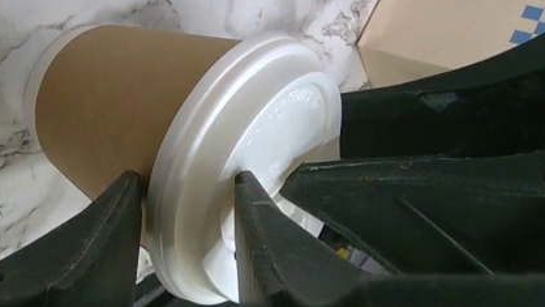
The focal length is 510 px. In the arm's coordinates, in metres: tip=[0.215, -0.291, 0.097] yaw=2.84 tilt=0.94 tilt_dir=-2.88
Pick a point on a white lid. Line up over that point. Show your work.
White lid: pixel (261, 114)
Going straight down, the gripper lands at: (55, 121)
Offset right in the picture ~ 0.015 m
Offset up in the picture ~ 0.022 m
Picture right, in the arm's axes = (cos(yaw), sin(yaw)) = (cos(2.84), sin(2.84)) = (-0.955, 0.297)
Picture up, in the arm's axes = (-sin(yaw), cos(yaw)) = (-0.297, -0.955)
Move = offset right * picture right + offset up * picture up = 0.015 * (-0.955, 0.297) + 0.022 * (-0.297, -0.955) = (-0.021, -0.017) m
Goal = tip + move = (0.215, -0.291) + (-0.021, -0.017) = (0.194, -0.308) m
Distance to move = sqrt((-0.021)**2 + (-0.017)**2) = 0.027 m
Lined up to begin with (within 0.02 m)? 0.027 >= 0.02, so no
